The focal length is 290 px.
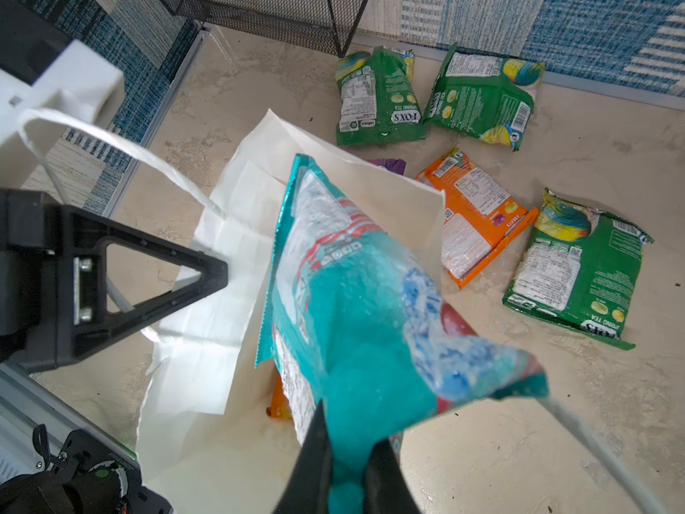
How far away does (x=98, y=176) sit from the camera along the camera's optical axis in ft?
1.838

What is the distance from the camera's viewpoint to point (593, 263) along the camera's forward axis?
13.42 inches

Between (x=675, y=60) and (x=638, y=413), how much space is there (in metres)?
0.430

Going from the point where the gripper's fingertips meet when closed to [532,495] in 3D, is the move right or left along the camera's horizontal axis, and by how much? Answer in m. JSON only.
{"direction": "right", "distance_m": 0.218}

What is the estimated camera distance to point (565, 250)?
1.144ft

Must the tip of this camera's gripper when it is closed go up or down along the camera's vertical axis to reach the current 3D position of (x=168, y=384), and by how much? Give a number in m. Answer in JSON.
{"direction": "down", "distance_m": 0.019}

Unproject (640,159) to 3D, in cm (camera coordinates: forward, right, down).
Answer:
(38.6, 40.3, -12.4)

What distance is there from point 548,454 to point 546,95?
1.492 ft

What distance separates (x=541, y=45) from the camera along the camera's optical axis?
430 mm

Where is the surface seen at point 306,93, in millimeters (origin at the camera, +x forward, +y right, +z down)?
(506, -62, -269)

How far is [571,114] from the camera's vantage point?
0.413 m

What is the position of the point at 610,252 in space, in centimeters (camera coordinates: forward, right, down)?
(33.9, 31.8, -0.6)

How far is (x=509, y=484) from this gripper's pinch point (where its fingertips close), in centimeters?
36.9

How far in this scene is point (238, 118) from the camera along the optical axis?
1.709ft

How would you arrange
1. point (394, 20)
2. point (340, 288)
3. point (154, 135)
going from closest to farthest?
point (340, 288) < point (394, 20) < point (154, 135)

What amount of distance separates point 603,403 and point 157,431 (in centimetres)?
45.1

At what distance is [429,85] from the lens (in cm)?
46.4

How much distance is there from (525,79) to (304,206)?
44.8 centimetres

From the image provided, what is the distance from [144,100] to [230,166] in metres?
0.594

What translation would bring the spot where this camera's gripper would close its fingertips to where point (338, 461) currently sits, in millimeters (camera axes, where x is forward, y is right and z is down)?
(-25, -1, -4)

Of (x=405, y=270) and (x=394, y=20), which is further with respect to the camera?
(x=394, y=20)

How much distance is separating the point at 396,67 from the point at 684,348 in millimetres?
498

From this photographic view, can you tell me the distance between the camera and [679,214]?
14.37 inches

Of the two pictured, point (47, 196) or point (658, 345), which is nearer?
point (47, 196)

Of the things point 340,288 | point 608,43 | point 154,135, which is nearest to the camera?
point 340,288

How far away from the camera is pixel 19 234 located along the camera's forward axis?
4.05 inches
